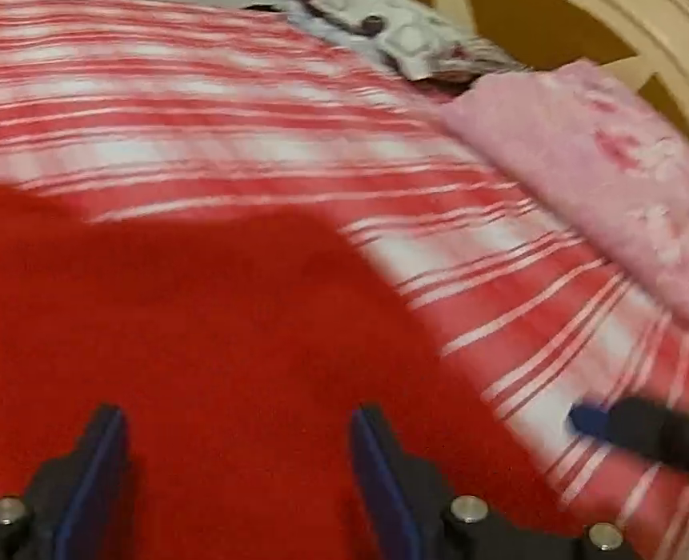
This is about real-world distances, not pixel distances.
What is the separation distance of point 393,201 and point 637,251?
369 mm

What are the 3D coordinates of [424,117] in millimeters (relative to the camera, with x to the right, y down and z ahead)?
(140, -265, 773)

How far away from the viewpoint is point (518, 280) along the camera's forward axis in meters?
0.436

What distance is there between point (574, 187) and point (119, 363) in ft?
2.155

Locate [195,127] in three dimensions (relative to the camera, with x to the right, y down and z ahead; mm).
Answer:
(-136, -146, 433)

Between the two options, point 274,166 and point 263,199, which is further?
point 274,166

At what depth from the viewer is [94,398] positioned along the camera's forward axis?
5.48 inches

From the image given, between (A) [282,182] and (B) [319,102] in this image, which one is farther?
(B) [319,102]

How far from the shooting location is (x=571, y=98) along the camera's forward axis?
2.467ft

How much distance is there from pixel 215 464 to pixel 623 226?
0.634 meters

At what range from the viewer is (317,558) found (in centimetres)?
12.5

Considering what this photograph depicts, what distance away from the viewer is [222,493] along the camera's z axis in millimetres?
132

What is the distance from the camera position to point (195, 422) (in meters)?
0.149

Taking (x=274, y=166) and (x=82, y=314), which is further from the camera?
(x=274, y=166)

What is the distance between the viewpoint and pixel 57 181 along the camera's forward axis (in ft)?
0.954

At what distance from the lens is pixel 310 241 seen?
262mm

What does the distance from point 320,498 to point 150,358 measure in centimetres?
7.7

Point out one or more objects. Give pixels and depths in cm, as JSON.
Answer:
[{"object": "patterned pillow", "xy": [378, 24], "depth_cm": 99.1}, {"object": "red knit garment", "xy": [202, 384], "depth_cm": 16.2}, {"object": "pink floral pillow", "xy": [634, 193], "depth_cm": 61.4}]
